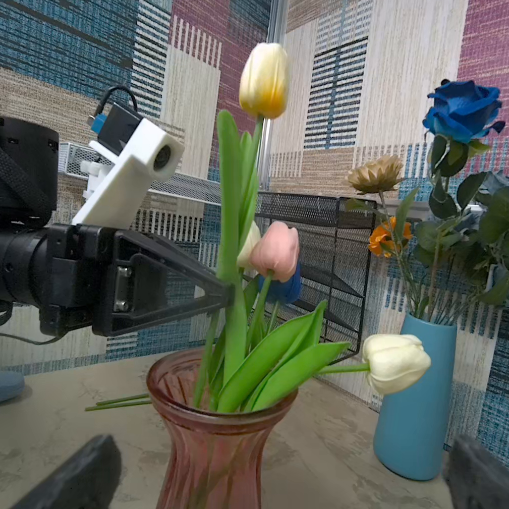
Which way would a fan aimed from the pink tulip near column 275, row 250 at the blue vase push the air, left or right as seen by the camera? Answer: right
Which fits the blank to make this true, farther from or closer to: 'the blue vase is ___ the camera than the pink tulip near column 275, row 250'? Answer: farther from
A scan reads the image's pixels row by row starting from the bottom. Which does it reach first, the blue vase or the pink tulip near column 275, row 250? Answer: the blue vase
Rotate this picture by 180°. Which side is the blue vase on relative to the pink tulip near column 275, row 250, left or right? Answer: left
